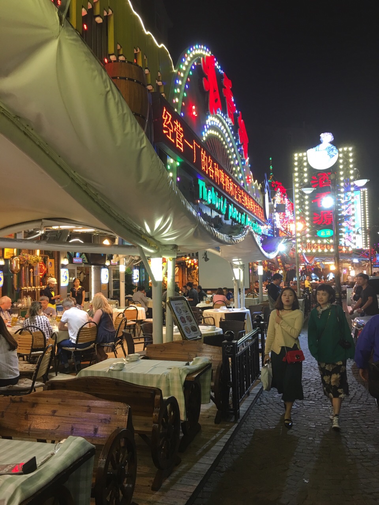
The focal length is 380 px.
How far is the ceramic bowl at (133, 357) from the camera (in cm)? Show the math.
Endpoints: (125, 358), (140, 356)
Real span ≈ 20.7 cm
Span in the image = √((140 − 125)² + (358 − 356)²) = 15 px
Depth = focal length × real span ÷ span in the image = 380 × 20.7 ÷ 15 = 524.4 cm
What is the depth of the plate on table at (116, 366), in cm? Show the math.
Endpoints: (109, 366), (125, 366)
Real span ≈ 18.6 cm
Span in the image = 125 − 109 = 16 px
Depth = focal length × real span ÷ span in the image = 380 × 18.6 ÷ 16 = 441.8 cm
